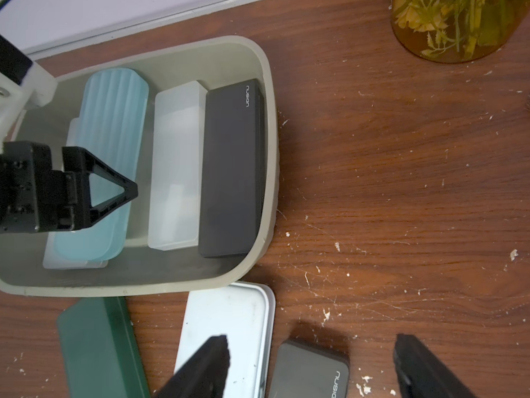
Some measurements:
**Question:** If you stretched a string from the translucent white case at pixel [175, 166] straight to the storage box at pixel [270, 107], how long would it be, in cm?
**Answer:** Around 14 centimetres

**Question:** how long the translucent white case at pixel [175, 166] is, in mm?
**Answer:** Around 205 millimetres

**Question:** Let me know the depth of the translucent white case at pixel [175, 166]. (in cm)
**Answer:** Around 30 centimetres

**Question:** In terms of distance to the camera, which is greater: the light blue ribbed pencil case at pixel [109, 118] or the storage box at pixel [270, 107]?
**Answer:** The light blue ribbed pencil case

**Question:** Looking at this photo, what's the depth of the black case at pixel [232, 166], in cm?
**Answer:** Around 28 centimetres

